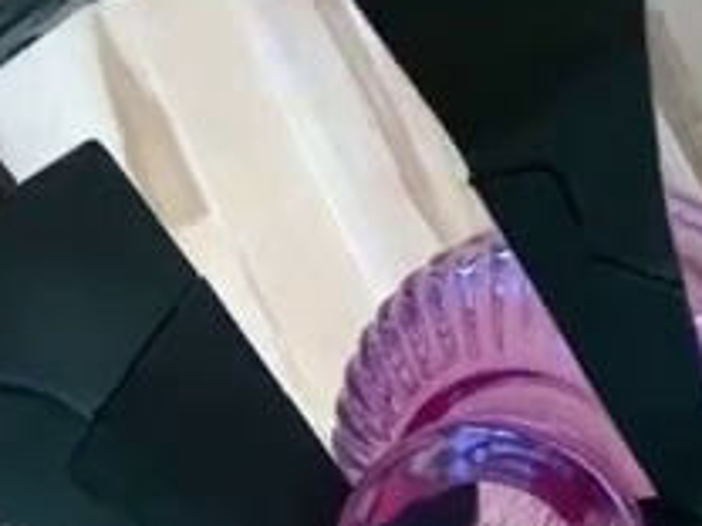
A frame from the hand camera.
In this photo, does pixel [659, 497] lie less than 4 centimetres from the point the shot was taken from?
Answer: No
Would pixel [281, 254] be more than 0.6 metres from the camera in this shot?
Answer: No
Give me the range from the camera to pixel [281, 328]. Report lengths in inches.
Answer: 18.1 inches
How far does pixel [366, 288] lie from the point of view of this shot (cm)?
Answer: 44.1 centimetres
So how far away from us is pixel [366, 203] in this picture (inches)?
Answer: 17.5 inches
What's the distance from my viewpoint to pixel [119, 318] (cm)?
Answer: 11.5 centimetres
